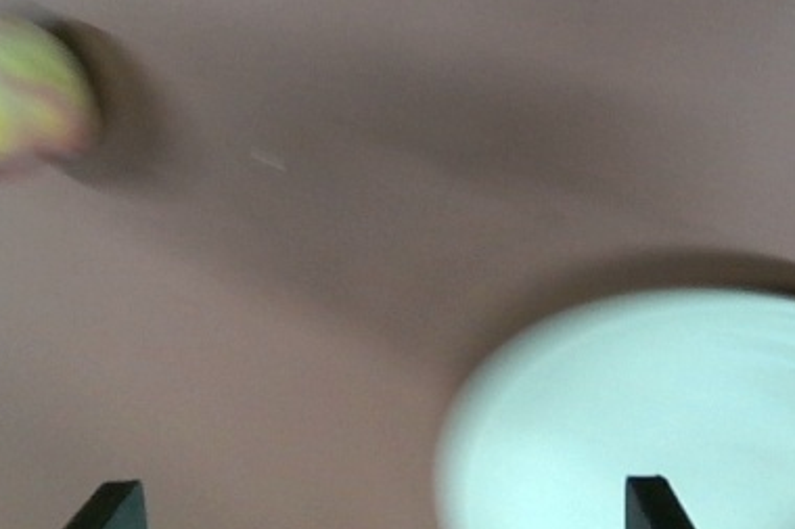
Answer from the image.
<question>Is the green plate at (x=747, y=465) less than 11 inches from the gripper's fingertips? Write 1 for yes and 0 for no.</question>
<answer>1</answer>
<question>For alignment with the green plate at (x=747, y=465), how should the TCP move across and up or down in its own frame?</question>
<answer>right: 4.9 inches, down: 2.1 inches</answer>
